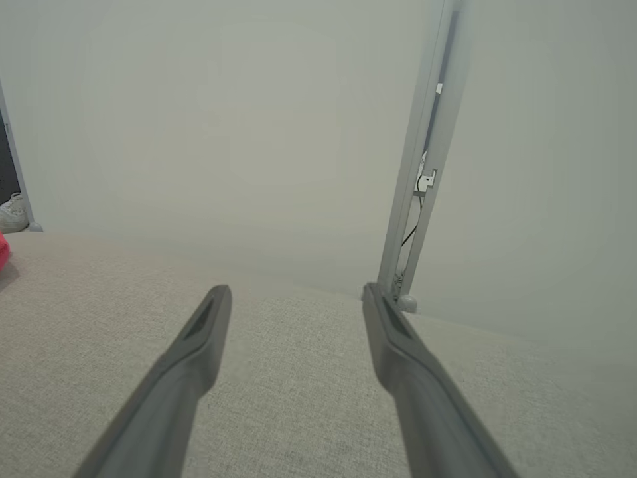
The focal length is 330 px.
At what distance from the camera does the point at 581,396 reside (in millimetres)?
292

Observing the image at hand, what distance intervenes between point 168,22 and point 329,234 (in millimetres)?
509

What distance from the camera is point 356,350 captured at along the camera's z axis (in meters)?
0.30

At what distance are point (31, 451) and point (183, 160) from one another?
62.6cm

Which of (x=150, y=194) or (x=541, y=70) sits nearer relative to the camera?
(x=541, y=70)

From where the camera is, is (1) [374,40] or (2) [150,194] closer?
(1) [374,40]

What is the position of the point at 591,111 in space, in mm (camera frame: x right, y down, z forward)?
(411, -192, 526)

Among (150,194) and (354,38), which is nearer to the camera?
(354,38)

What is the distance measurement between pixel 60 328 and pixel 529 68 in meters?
0.70

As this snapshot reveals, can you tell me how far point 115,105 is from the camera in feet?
2.30

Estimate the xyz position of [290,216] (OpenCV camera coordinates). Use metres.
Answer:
(-0.059, -0.047, 0.690)

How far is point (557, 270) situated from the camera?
0.61 metres

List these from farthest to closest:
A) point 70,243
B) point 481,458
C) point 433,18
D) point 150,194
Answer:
point 150,194 → point 433,18 → point 70,243 → point 481,458

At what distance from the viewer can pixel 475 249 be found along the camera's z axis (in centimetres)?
63.5

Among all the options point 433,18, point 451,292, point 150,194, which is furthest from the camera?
point 150,194

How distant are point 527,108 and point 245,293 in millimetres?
518

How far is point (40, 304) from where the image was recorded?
0.31 metres

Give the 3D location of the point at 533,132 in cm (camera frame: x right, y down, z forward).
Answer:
(34.1, -16.8, 55.4)

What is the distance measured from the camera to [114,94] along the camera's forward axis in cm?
69.5

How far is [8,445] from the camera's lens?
173 millimetres

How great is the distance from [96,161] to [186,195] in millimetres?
250

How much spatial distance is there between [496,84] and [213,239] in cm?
61.3

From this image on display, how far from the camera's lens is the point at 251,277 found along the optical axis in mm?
443
